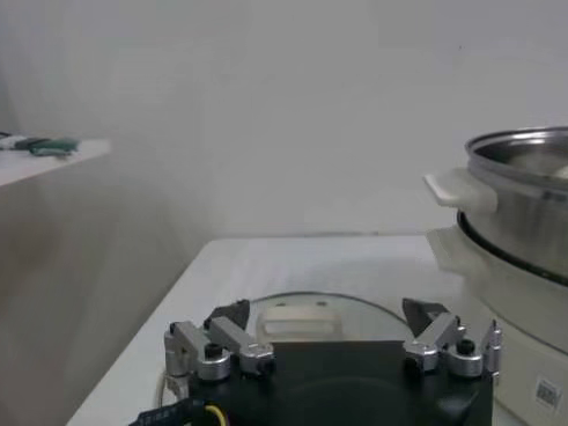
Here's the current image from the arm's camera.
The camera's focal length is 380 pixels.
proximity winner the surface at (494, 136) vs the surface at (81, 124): the surface at (494, 136)
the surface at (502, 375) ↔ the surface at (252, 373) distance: 26.0 cm
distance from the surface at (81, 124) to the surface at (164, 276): 32.9 cm
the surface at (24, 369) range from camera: 93.9 cm
